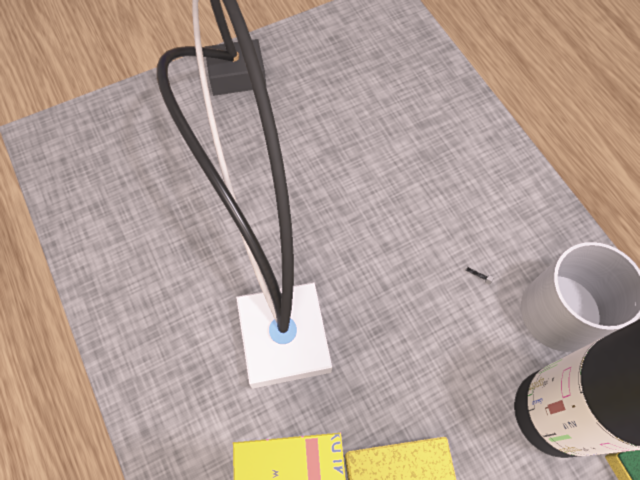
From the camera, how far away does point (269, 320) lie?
0.580 meters

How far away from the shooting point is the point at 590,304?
0.623 m

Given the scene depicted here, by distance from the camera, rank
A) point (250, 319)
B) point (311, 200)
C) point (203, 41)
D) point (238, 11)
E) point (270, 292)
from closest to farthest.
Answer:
point (238, 11) → point (270, 292) → point (250, 319) → point (311, 200) → point (203, 41)

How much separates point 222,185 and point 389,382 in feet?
0.880

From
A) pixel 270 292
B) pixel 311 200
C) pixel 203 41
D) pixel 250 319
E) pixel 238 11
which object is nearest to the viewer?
pixel 238 11

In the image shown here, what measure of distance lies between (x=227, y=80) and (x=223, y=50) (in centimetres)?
3.6

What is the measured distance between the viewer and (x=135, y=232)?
65.2cm

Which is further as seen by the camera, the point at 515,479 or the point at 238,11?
the point at 515,479

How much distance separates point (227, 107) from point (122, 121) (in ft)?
0.438

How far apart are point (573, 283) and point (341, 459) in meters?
0.454

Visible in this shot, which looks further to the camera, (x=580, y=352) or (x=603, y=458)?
(x=603, y=458)

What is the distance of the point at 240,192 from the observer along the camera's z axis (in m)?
0.676

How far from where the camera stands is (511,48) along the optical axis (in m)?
1.845

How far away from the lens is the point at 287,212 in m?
0.476

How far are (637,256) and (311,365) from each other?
4.368ft

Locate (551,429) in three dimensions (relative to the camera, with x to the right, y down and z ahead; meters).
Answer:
(0.208, 0.170, 0.506)

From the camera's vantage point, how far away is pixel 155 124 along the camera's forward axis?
2.339ft

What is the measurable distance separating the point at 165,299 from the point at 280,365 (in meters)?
0.155

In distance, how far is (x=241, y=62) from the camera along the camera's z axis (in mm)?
709

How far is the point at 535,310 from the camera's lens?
1.920 feet

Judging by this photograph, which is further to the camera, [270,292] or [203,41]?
[203,41]

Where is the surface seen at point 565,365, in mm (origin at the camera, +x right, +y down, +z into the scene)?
(210, 107, 481)

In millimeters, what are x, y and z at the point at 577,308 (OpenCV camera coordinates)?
(284, 76, 621)
